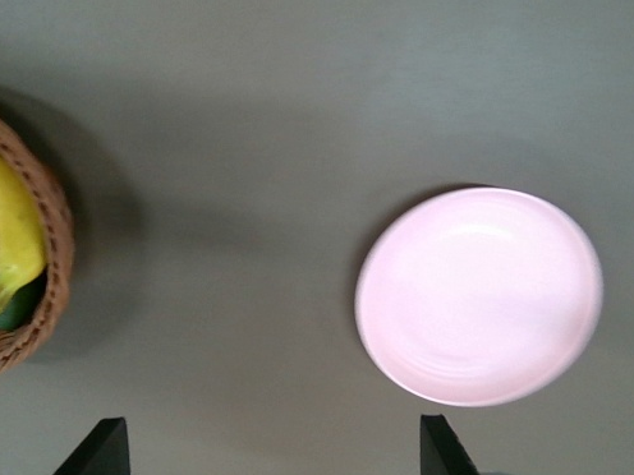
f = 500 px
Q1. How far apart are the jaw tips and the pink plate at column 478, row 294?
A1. Distance is 30.9cm.

